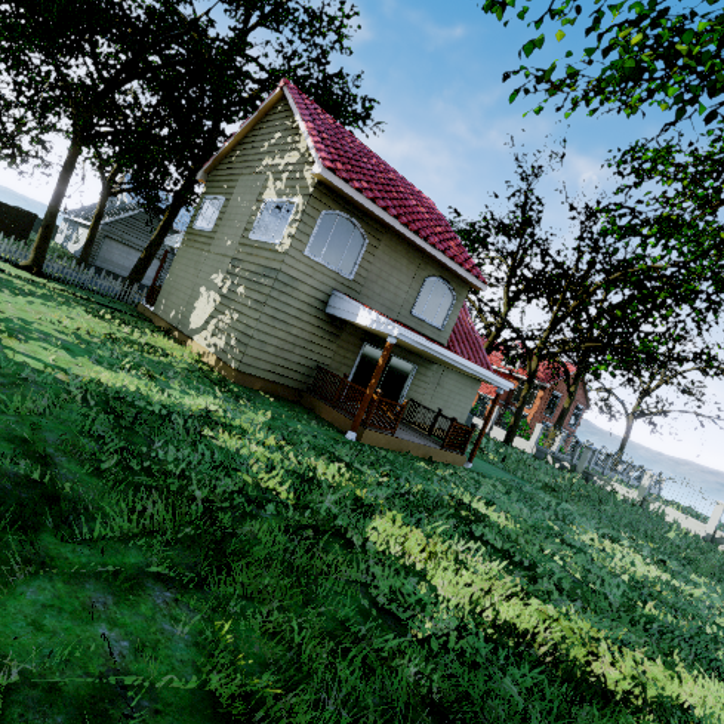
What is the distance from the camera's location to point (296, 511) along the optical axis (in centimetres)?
581

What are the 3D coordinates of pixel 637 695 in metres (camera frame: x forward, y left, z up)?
(5.44, -2.85, -3.47)

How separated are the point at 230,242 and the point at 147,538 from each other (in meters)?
13.0

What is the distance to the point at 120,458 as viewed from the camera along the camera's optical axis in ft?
17.2

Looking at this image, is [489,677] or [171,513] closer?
[489,677]

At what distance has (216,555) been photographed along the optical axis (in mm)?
4241

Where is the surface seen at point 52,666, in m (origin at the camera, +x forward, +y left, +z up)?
(2.47, 1.66, -1.62)

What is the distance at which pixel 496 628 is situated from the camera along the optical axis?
501 cm

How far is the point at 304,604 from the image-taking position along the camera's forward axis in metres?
4.15

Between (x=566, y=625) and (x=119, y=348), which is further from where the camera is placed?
(x=119, y=348)

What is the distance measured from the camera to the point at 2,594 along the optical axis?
2.74 metres

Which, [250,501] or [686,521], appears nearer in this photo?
[250,501]

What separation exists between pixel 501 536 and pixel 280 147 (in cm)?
1272

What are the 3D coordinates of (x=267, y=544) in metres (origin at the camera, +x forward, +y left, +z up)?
(4.43, 0.90, -1.68)

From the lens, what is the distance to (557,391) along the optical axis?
4878 cm

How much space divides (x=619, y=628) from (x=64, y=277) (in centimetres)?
2403

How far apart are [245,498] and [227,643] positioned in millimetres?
2606

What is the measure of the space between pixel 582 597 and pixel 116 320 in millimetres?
13772

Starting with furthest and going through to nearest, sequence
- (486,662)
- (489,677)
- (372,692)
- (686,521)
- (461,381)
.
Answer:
(686,521) > (461,381) > (486,662) > (489,677) > (372,692)

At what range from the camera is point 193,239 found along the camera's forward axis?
17.7 meters

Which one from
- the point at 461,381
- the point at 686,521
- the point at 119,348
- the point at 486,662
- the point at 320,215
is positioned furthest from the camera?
the point at 686,521

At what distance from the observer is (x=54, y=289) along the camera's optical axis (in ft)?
51.7

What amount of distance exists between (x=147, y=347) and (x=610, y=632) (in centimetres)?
1122
